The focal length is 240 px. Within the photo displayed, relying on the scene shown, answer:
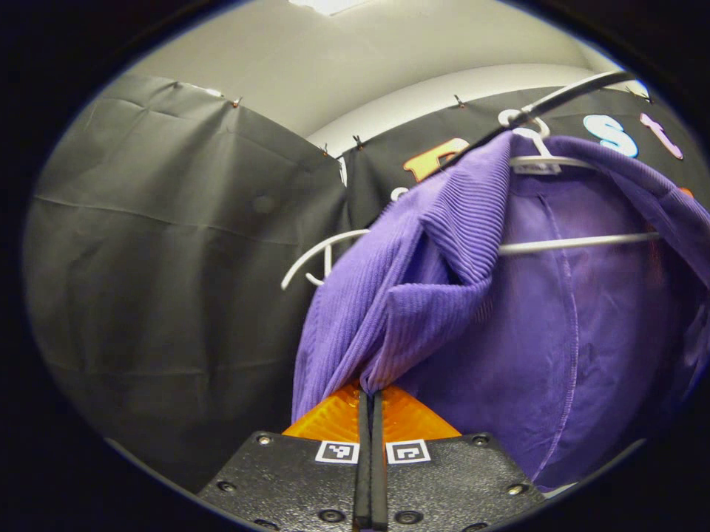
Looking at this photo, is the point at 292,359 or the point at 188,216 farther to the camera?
the point at 292,359

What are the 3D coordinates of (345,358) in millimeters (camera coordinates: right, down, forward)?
(-6, 54, 113)

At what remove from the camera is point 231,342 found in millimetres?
475

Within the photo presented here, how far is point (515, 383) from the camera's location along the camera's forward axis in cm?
12.0

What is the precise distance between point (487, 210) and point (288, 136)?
101.6cm

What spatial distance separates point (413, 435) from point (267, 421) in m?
0.581

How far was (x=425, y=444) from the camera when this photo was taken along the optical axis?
0.057m

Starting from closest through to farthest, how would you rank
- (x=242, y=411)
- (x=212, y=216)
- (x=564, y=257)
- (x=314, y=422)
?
(x=314, y=422), (x=564, y=257), (x=242, y=411), (x=212, y=216)

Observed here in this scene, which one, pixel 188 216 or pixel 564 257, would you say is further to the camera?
pixel 188 216

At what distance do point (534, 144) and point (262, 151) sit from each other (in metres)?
0.829

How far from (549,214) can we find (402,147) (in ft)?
2.891

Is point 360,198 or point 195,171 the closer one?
point 195,171

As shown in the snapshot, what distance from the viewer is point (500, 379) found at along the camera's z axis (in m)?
0.125

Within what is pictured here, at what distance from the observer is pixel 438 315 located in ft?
0.337

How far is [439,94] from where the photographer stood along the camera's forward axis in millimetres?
1177

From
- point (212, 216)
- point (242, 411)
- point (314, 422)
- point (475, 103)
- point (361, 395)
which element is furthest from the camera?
point (475, 103)

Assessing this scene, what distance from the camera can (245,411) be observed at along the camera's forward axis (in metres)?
0.419

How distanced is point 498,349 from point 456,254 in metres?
0.091

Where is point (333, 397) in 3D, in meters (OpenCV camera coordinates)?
(-0.012, 0.077, 0.104)

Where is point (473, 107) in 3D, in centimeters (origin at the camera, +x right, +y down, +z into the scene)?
(45.5, -73.2, 65.1)

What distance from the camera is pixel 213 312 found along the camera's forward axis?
466 mm

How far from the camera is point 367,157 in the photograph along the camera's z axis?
1.003m

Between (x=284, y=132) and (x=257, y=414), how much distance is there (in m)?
1.131
